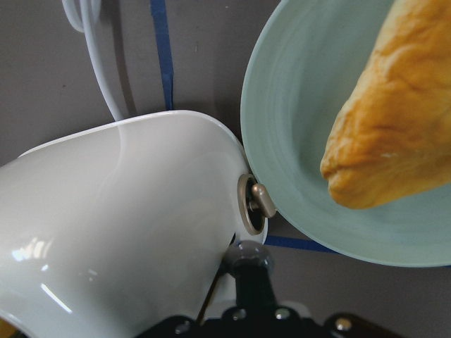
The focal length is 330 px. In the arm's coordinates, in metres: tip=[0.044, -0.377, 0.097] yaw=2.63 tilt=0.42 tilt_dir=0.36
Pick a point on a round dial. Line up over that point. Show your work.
Round dial: at (254, 205)
Going straight down, the gripper lands at: (275, 210)
Error right in the picture: about -0.010 m
Error up in the picture: about 0.015 m
Picture right, in the arm's axes = (cos(yaw), sin(yaw)) = (cos(2.63), sin(2.63)) = (-0.872, 0.490)
Picture up, in the arm's axes = (-sin(yaw), cos(yaw)) = (-0.490, -0.872)
Move = error right * picture right + error up * picture up = -0.010 * (-0.872, 0.490) + 0.015 * (-0.490, -0.872) = (0.001, -0.018) m
Goal = tip + move = (0.044, -0.377) + (0.001, -0.018) = (0.045, -0.395) m
Distance to move = sqrt(0.001^2 + (-0.018)^2) = 0.018 m
Lined up before the move (within 0.02 m)? 0.018 < 0.02, so yes
